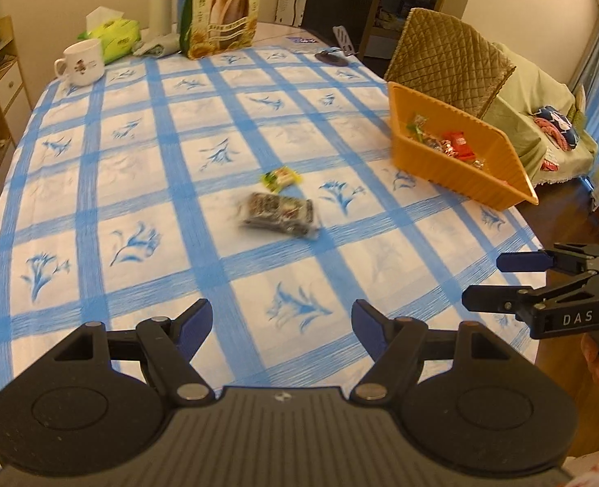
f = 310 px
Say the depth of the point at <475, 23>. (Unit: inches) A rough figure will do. The point at <475, 23> has a depth from the camera of 56 inches.
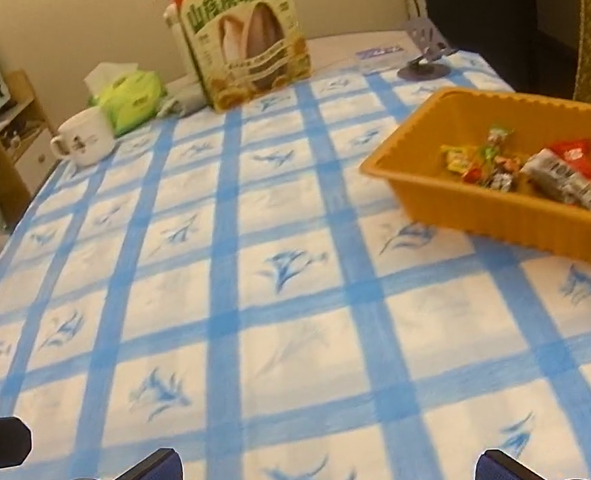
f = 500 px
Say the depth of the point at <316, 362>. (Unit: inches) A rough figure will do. The point at <316, 362> has a depth from the camera of 14 inches.
